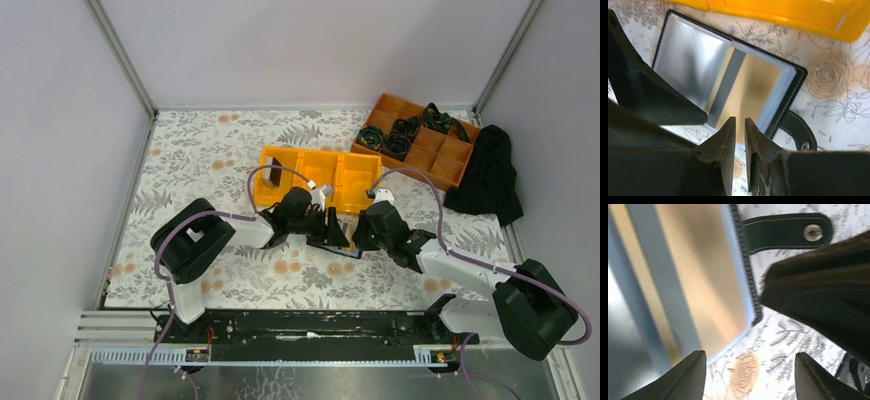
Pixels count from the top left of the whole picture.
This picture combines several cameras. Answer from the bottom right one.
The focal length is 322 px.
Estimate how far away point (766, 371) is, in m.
0.231
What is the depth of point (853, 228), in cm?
31.4
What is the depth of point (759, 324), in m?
0.218
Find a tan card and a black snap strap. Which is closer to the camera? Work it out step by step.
Tan card: at (698, 260), depth ≈ 15.4 cm
Black snap strap: at (784, 230), depth ≈ 19.1 cm
Comparison: 15.4 < 19.1
Closer: tan card
